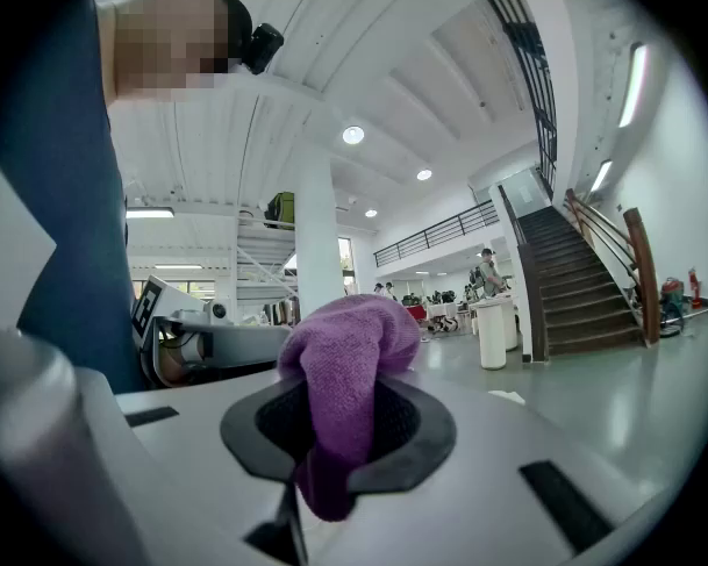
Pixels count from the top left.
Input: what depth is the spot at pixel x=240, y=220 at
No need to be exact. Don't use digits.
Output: One hundred nine centimetres
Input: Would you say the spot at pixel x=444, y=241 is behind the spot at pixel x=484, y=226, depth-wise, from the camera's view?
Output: Yes
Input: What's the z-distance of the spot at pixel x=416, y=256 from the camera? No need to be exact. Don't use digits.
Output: Seven hundred one centimetres
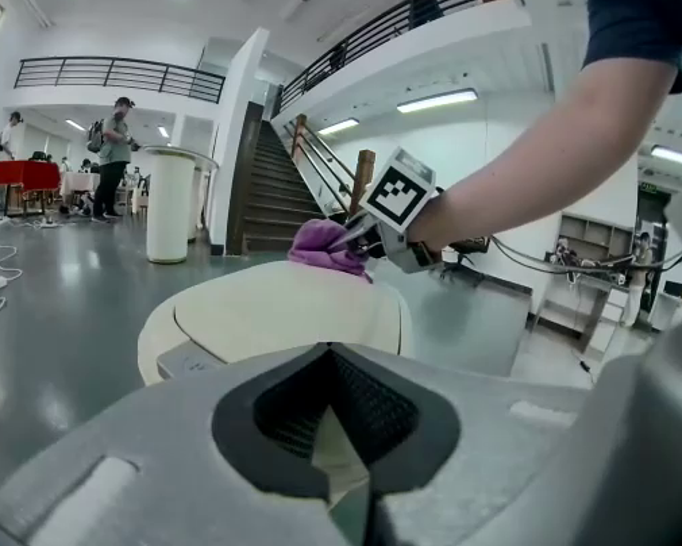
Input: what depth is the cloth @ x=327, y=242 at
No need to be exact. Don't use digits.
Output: Thirty-three centimetres
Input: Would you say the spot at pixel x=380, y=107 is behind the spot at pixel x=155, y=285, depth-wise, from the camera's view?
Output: Yes
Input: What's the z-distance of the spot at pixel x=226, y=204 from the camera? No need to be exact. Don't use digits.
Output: One hundred forty-two centimetres
